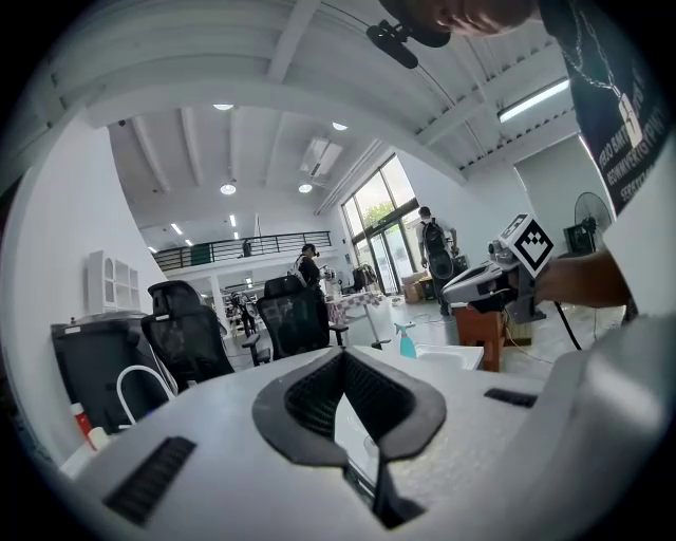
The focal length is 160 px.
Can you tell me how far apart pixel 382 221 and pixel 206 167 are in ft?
22.639

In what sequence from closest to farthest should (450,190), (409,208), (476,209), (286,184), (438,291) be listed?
1. (438,291)
2. (476,209)
3. (450,190)
4. (409,208)
5. (286,184)

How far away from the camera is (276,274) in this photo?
6.500 m

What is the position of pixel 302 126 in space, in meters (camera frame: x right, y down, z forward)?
(-1.107, -4.364, 3.836)

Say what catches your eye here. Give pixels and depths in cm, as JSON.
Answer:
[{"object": "spray bottle", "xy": [407, 341], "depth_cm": 76.8}]

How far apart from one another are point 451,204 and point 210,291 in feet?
26.853

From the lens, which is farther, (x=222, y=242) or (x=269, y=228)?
(x=269, y=228)

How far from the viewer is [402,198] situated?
15.090ft

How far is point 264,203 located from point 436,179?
6550mm

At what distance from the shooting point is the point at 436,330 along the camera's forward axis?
6.636 ft

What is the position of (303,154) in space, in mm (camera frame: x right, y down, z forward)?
(-1292, -4197, 5043)

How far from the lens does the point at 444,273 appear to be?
221.7 cm

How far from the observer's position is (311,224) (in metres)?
7.261

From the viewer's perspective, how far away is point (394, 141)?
5.010 feet

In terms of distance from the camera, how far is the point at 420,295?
3937mm

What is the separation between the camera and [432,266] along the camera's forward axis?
2281 mm

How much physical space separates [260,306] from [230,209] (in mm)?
6626

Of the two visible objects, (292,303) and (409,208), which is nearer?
(292,303)
